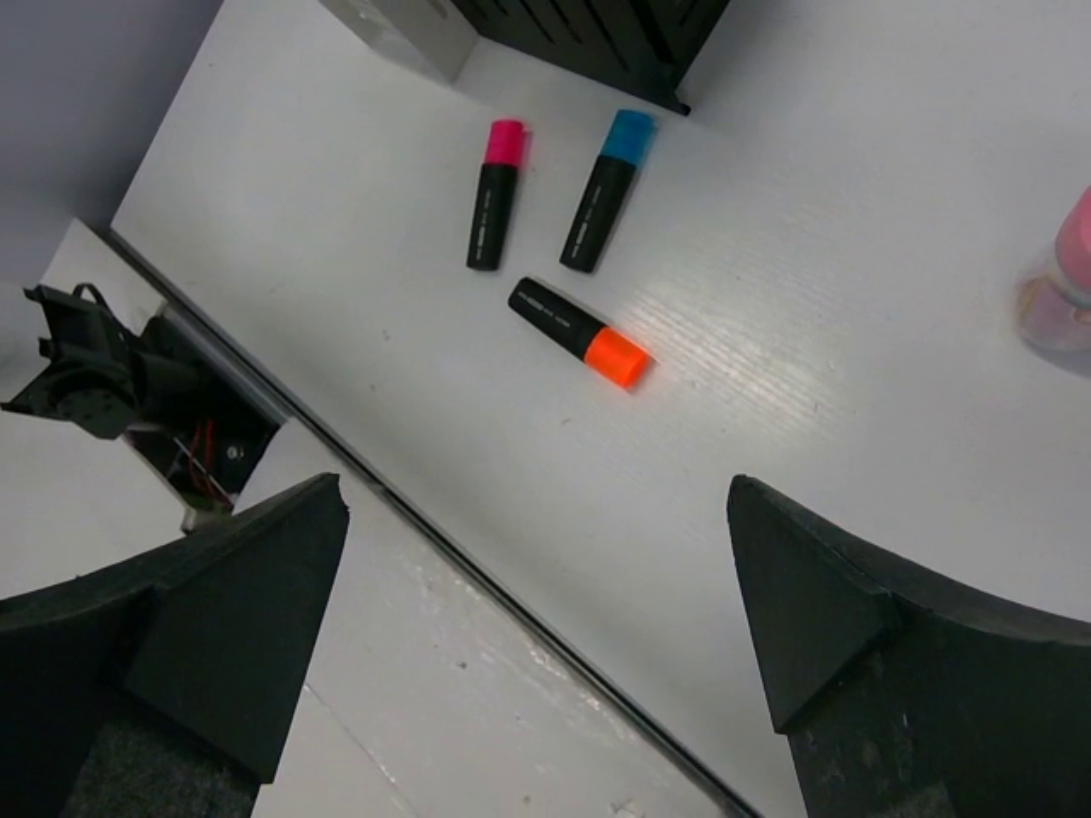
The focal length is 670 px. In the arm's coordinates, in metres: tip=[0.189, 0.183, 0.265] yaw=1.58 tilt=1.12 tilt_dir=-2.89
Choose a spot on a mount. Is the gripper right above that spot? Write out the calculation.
Mount: pixel (120, 365)
Going straight down, the gripper lands at: (749, 516)
Error right in the image ≈ -0.406 m
Error up in the image ≈ 0.105 m
Image right, in the arm's axes = (cos(yaw), sin(yaw)) = (cos(1.58), sin(1.58)) = (-0.009, 1.000)
Image up, in the arm's axes = (-sin(yaw), cos(yaw)) = (-1.000, -0.009)
Move = error right · image right + error up · image up = -0.406 · (-0.009, 1.000) + 0.105 · (-1.000, -0.009) = (-0.101, -0.407) m
New position = tip + move = (0.189, 0.183) + (-0.101, -0.407) = (0.088, -0.224) m
Length of the move = √((-0.101)² + (-0.407)²) = 0.419 m
Lined up (within 0.02 m)? 0.419 ≥ 0.02, so no
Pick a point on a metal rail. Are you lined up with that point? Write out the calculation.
Metal rail: pixel (442, 539)
Going straight down, the gripper lands at: (749, 516)
Error right in the image ≈ -0.207 m
Error up in the image ≈ -0.013 m
Image right, in the arm's axes = (cos(yaw), sin(yaw)) = (cos(1.58), sin(1.58)) = (-0.009, 1.000)
Image up, in the arm's axes = (-sin(yaw), cos(yaw)) = (-1.000, -0.009)
Move = error right · image right + error up · image up = -0.207 · (-0.009, 1.000) + (-0.013) · (-1.000, -0.009) = (0.015, -0.207) m
New position = tip + move = (0.189, 0.183) + (0.015, -0.207) = (0.204, -0.024) m
Length of the move = √(0.015² + (-0.207)²) = 0.208 m
Lined up (within 0.02 m)? 0.208 ≥ 0.02, so no
